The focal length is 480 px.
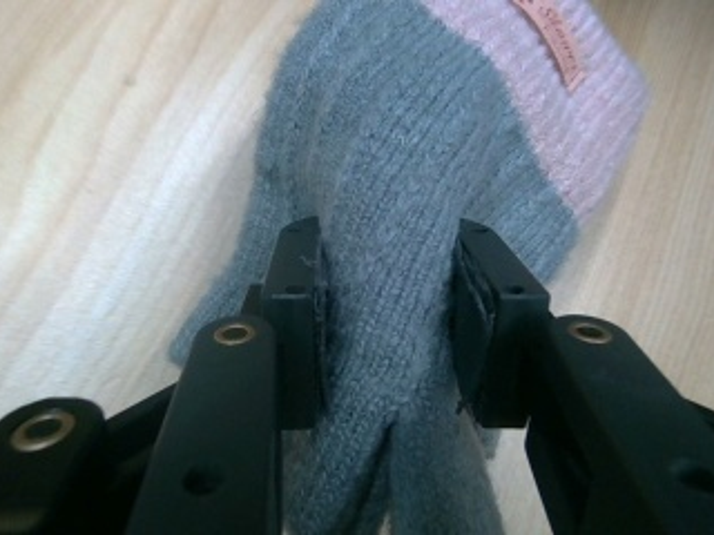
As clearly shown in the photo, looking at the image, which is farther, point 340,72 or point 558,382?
point 340,72

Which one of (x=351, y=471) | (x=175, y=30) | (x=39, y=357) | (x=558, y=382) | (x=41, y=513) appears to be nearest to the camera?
(x=41, y=513)

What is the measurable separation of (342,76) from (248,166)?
57 mm

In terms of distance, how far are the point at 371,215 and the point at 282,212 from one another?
38mm

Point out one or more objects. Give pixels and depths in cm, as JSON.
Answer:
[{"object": "grey glove", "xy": [402, 168], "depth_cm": 9.7}]

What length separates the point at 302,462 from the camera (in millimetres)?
94

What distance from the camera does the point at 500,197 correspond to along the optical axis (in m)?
0.120

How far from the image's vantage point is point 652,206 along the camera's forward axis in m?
0.170

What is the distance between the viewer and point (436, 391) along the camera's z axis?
9.5 centimetres

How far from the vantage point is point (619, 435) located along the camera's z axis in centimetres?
5.5

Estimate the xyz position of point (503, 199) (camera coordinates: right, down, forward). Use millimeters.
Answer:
(36, -17, 121)

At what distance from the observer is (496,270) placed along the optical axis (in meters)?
0.086

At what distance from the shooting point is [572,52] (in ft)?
0.393

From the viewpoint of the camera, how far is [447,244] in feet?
0.326

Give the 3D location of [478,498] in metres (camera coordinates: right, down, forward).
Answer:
(0.019, 0.036, 0.076)

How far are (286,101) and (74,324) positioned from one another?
8.2 centimetres

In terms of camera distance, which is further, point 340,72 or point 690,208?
point 690,208

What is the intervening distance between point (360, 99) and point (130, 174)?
0.271 ft
